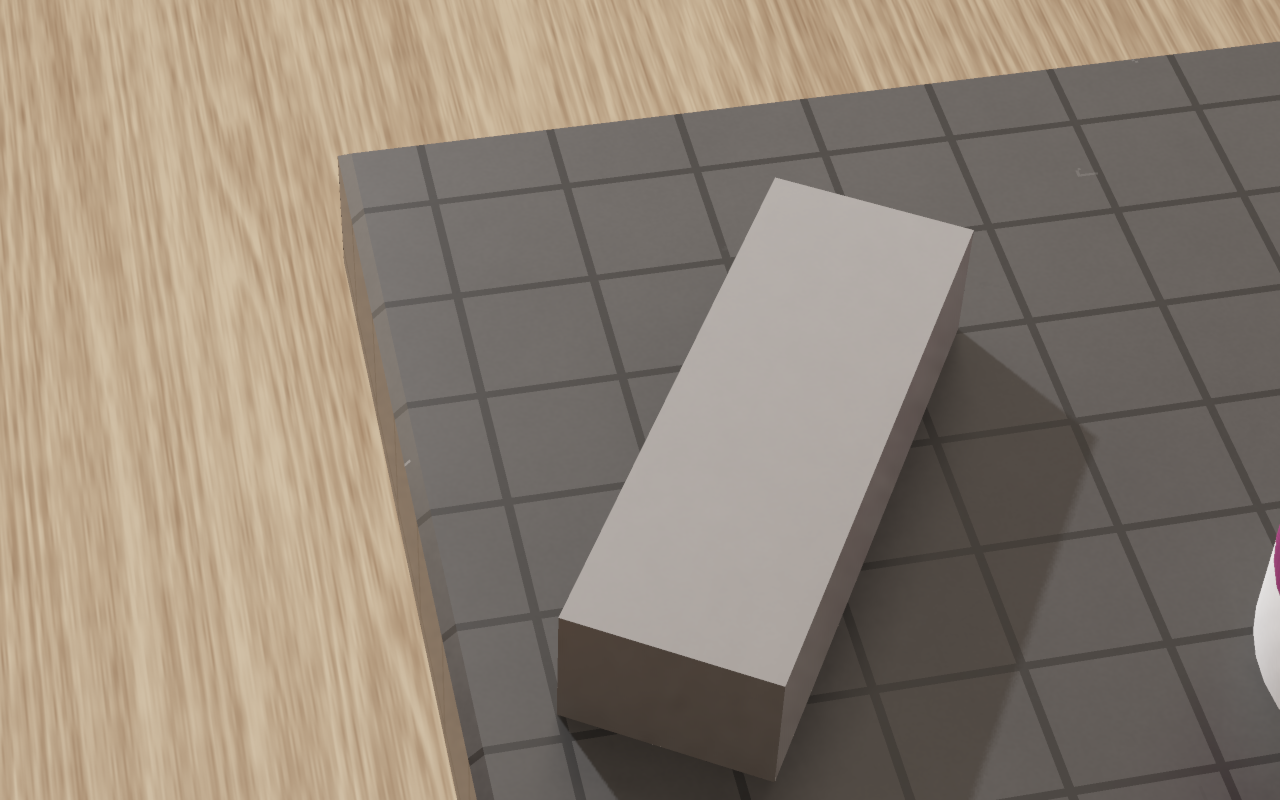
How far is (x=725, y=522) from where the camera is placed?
1.243 feet

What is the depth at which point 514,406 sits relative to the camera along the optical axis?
0.420m

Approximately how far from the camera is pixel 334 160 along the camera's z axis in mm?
1773

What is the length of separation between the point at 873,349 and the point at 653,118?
0.079 meters

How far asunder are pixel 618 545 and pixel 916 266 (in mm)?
68

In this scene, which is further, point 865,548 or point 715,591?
point 865,548

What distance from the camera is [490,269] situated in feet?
1.441

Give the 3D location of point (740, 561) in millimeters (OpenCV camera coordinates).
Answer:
(13, 21, 374)

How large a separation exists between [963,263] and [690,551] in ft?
0.231

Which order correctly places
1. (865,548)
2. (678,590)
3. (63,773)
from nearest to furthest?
(678,590)
(865,548)
(63,773)

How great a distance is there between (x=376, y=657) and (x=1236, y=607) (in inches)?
44.84

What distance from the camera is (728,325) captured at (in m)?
0.404

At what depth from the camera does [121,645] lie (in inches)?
59.47

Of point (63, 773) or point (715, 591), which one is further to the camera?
point (63, 773)

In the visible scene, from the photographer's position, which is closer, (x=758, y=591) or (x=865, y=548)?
(x=758, y=591)

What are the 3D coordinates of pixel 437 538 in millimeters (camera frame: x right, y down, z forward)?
(-28, 19, 402)

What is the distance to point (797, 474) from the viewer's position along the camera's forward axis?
1.263ft

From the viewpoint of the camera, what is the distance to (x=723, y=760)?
37.6 centimetres

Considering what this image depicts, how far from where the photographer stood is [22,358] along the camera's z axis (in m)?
1.650

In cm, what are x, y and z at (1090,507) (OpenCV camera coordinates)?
(6.4, 1.5, 41.0)

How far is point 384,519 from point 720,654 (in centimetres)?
122.1

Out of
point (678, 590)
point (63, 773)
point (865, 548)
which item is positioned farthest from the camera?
point (63, 773)
